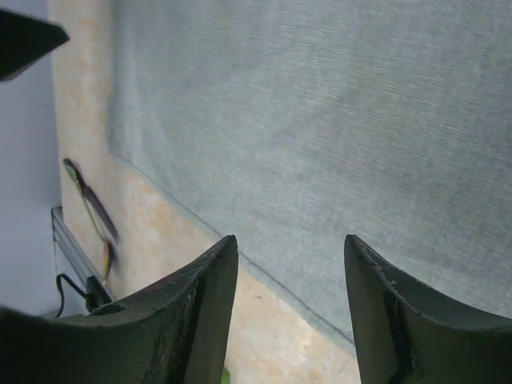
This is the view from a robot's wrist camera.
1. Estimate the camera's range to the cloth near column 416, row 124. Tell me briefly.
Its depth is about 0.169 m.
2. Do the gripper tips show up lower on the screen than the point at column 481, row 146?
Yes.
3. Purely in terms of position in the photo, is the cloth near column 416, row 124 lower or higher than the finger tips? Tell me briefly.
The cloth near column 416, row 124 is higher in the photo.
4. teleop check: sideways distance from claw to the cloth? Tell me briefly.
About 0.061 m right.
